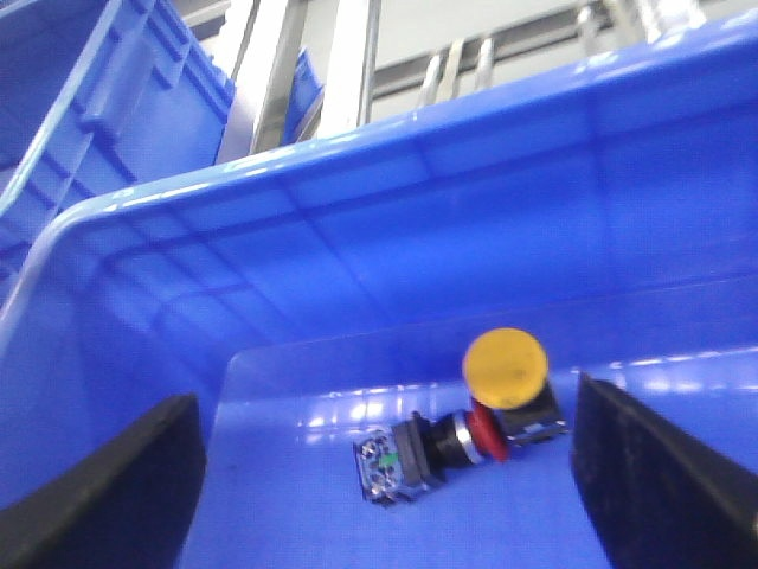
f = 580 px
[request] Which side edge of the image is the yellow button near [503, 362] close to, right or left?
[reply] Right.
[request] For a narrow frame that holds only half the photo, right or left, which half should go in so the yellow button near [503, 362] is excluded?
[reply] Left.
